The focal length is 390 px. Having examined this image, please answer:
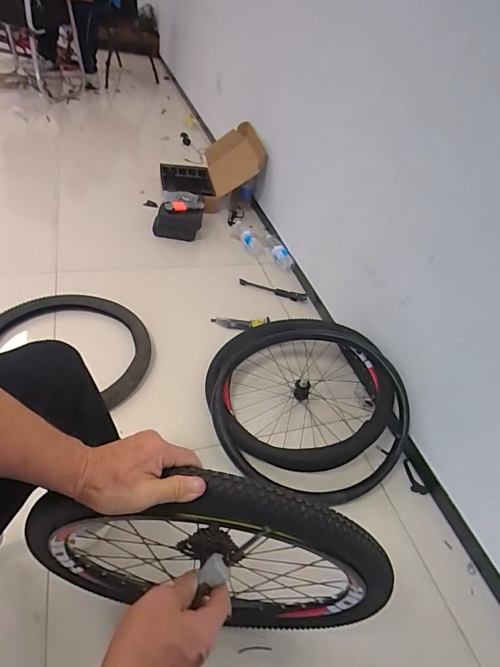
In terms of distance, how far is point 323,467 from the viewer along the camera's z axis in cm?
95.3

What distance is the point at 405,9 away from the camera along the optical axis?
41.1cm

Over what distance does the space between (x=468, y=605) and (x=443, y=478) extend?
0.261 metres

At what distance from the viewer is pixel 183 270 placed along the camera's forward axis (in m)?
1.528

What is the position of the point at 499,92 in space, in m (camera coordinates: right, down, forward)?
(0.344, -0.332, 0.534)

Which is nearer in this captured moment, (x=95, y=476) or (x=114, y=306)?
(x=95, y=476)

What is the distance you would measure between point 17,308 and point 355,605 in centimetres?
120.9

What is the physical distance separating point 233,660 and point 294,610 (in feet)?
0.552

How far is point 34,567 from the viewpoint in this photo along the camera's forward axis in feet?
2.510

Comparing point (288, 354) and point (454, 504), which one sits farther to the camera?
point (288, 354)

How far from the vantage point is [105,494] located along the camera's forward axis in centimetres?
37.4

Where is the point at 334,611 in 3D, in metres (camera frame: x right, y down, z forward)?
(0.134, 0.441, 0.615)

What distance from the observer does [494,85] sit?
52.7 cm

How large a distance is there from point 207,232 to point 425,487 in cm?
134.2

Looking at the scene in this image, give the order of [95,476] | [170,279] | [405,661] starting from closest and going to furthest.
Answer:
[95,476] < [405,661] < [170,279]

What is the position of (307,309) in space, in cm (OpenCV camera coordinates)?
(20.1, -8.4, 135.3)

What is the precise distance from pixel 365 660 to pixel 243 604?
0.836 ft

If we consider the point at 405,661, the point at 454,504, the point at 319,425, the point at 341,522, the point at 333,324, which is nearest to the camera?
the point at 341,522

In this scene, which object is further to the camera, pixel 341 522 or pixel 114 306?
pixel 114 306

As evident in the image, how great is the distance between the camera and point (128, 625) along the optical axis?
0.320 m

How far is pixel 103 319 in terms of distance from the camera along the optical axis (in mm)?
1291

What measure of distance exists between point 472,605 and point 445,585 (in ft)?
0.191

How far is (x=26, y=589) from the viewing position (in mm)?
733
